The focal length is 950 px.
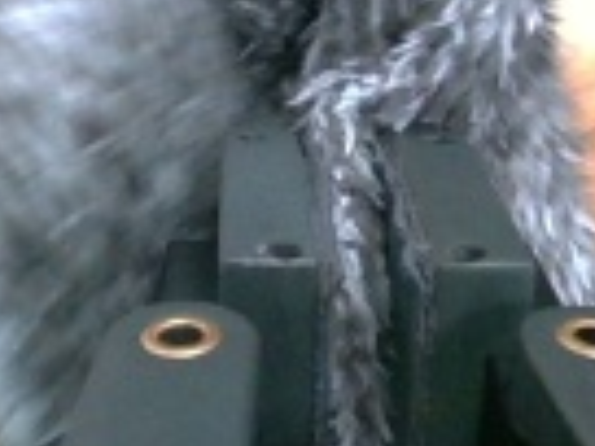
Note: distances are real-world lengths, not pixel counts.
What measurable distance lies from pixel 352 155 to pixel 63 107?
3.7 cm

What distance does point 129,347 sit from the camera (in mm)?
73

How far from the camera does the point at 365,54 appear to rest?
0.344 ft

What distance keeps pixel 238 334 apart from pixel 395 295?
0.077 feet

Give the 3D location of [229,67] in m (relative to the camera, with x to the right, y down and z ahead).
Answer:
(-0.008, -0.018, 0.113)

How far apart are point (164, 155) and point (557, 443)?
5.7cm

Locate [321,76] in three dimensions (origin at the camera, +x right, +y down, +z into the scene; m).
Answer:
(0.003, -0.016, 0.106)

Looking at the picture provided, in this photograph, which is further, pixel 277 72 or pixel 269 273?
pixel 277 72

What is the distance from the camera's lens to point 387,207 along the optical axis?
0.318 ft

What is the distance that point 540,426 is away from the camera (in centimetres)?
7.1

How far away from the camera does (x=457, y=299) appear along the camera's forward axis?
0.082m

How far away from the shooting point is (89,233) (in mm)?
102

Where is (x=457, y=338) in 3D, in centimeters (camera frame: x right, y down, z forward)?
(1.4, 1.0, 8.3)

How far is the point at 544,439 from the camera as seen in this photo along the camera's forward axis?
2.76 inches

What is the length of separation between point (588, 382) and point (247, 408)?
25 millimetres

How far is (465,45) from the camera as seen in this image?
10.4 centimetres

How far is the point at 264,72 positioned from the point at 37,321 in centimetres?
4.0

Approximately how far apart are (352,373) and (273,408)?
0.012 meters

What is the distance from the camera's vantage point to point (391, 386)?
94mm
